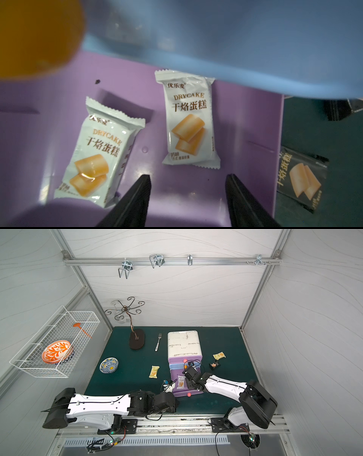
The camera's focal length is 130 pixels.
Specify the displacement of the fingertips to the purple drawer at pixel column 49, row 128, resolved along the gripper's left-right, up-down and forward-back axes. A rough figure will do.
left 0.13 m; up 0.02 m; forward 0.04 m
